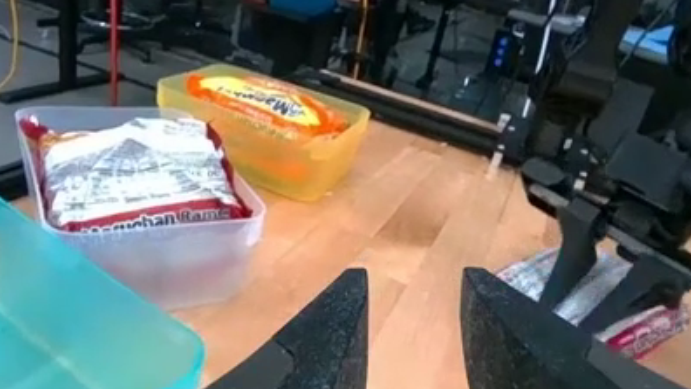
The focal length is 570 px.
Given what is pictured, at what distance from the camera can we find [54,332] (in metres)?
0.304

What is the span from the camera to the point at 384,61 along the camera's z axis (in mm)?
3558

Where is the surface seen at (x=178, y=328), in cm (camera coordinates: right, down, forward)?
(-7.3, 5.9, 25.0)

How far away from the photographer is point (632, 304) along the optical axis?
0.362 meters

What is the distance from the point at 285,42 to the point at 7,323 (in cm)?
206.4

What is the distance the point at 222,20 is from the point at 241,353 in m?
3.378

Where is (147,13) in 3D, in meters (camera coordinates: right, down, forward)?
(-1.210, -1.112, 3.466)

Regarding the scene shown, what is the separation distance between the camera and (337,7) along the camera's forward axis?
227.7cm

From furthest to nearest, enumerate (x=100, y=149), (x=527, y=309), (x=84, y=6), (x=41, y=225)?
(x=84, y=6)
(x=100, y=149)
(x=41, y=225)
(x=527, y=309)

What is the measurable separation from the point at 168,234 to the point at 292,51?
202.8 cm

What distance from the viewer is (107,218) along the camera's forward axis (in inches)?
12.77

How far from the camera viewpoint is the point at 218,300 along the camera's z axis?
1.240 feet

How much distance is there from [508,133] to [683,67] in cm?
39.9

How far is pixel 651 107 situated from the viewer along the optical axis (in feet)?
3.617

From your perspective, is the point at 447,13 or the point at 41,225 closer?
the point at 41,225

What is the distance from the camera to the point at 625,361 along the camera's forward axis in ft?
0.221

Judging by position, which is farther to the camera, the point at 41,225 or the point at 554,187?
the point at 554,187

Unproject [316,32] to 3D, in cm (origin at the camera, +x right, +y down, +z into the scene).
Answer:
(-11.1, -63.3, 219.9)

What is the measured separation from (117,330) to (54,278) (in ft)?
0.159

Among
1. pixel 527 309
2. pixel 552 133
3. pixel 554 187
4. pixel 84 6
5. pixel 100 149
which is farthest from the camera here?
pixel 84 6

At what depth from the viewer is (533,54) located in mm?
1202

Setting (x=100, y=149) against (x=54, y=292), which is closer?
(x=54, y=292)

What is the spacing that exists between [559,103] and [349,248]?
0.383 metres
